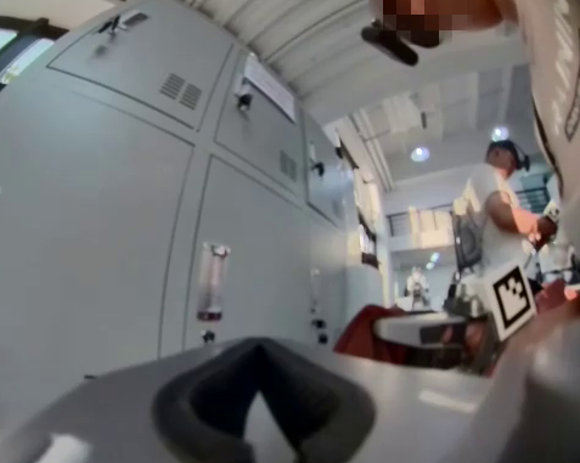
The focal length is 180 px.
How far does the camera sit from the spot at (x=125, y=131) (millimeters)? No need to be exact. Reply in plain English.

Close to 162 millimetres.

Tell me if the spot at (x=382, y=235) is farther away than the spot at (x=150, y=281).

Yes.

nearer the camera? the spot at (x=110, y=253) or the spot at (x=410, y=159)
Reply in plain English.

Pretty sure it's the spot at (x=110, y=253).

